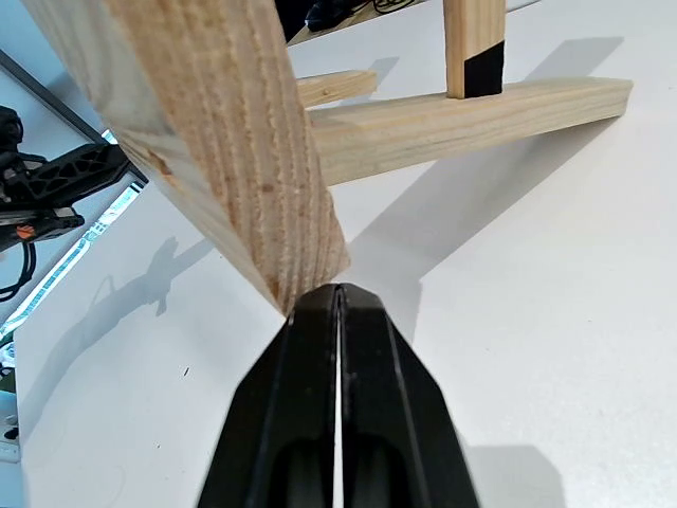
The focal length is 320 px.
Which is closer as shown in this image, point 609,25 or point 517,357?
point 517,357

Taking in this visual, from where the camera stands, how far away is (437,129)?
0.126m

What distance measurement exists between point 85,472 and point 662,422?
362 millimetres

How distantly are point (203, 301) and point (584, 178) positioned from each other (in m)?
0.301

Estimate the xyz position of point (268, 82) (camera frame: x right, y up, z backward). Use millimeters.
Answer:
(-16, 43, -73)

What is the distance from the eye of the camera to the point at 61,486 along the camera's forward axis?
259mm

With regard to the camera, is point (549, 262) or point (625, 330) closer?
point (625, 330)

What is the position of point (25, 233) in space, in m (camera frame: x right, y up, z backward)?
(-0.225, 0.029, -0.229)

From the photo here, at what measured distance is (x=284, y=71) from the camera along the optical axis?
7.4 centimetres

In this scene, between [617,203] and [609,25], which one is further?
[609,25]

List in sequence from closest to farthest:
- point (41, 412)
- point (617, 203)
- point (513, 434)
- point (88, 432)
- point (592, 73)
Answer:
point (513, 434), point (617, 203), point (592, 73), point (88, 432), point (41, 412)

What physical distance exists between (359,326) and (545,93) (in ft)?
0.512

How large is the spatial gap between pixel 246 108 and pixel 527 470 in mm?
156

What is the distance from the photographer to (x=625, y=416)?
0.118 m

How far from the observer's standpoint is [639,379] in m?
0.121

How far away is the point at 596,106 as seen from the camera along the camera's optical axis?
0.173m

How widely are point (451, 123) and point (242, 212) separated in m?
0.095

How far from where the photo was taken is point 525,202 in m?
0.188

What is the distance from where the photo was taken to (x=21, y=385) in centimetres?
41.2

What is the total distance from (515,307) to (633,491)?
0.259 ft

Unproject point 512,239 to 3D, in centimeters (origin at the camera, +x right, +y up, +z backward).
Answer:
(9.7, 1.9, -18.0)

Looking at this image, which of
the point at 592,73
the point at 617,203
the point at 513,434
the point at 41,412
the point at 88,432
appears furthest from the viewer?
the point at 41,412

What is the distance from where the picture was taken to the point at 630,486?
107 millimetres
